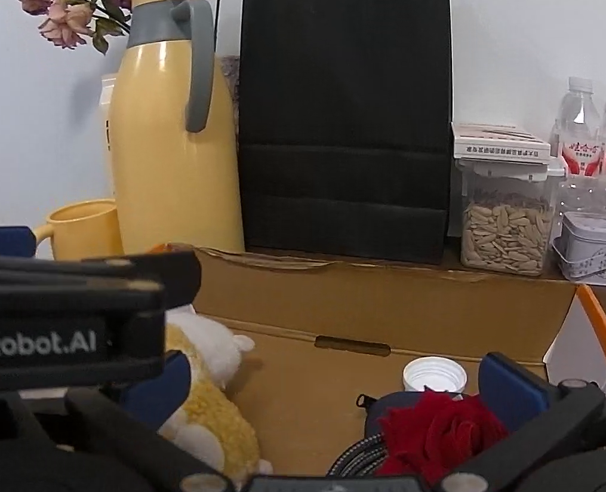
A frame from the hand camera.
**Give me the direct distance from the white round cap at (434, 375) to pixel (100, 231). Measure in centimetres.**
37.6 cm

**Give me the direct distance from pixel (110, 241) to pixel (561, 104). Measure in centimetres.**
56.8 cm

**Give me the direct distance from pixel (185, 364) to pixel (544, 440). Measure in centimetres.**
10.1 cm

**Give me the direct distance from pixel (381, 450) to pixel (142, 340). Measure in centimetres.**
13.3 cm

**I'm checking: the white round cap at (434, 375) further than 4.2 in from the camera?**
Yes

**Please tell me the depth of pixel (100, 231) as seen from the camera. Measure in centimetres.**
45.6 cm

